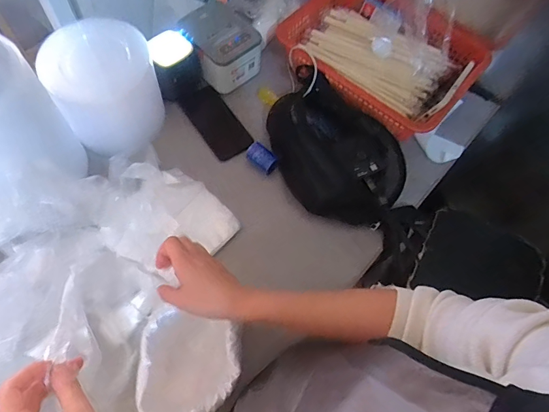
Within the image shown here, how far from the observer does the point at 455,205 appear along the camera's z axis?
120.6cm

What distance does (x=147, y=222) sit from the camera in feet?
1.856

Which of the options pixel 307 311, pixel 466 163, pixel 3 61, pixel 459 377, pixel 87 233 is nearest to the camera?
pixel 459 377

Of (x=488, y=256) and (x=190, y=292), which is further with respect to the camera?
(x=488, y=256)

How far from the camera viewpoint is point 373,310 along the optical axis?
1.424 feet

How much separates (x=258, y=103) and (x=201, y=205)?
0.238 metres

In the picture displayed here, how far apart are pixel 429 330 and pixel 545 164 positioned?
0.711 m

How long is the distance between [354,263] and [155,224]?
12.66 inches

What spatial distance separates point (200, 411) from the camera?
1.531 ft

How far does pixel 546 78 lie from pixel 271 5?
526mm

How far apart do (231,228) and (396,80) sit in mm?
421

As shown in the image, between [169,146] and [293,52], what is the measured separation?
0.934 ft

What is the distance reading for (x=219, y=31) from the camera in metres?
0.716

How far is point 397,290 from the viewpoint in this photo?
45.0 centimetres

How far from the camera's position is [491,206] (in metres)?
1.149

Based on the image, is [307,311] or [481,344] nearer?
[481,344]

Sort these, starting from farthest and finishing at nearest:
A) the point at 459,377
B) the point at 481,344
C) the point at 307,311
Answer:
the point at 307,311
the point at 481,344
the point at 459,377

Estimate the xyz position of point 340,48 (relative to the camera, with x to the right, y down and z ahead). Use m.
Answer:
(0.126, -0.305, 0.770)

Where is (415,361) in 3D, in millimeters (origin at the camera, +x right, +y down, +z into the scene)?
(101, 112, 286)

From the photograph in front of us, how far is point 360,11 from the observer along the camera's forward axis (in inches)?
32.97

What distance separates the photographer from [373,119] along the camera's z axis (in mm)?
682

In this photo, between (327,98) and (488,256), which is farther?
(488,256)

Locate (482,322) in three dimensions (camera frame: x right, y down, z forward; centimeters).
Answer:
(18.0, 10.1, 34.9)
